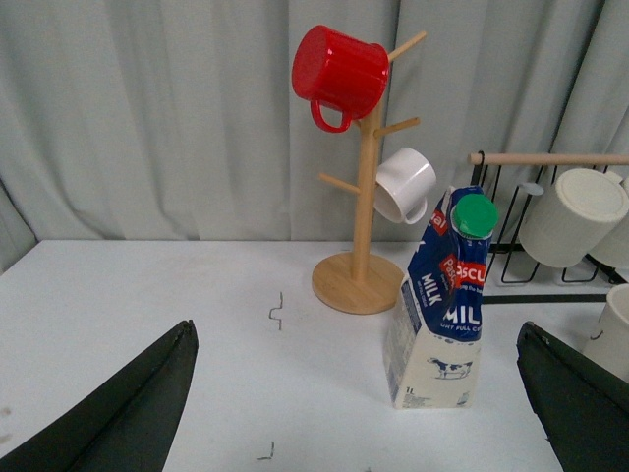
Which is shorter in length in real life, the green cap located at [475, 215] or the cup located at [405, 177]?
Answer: The green cap.
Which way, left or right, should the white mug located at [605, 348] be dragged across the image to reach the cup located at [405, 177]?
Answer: Left.
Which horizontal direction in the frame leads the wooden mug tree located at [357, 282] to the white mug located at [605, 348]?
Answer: Right.
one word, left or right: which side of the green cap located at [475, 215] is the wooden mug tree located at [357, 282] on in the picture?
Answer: Left.
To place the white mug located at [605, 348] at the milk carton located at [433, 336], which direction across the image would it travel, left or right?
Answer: Left.
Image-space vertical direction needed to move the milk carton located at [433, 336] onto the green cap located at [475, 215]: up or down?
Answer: Up.
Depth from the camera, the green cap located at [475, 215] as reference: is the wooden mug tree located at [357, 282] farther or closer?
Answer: Farther.
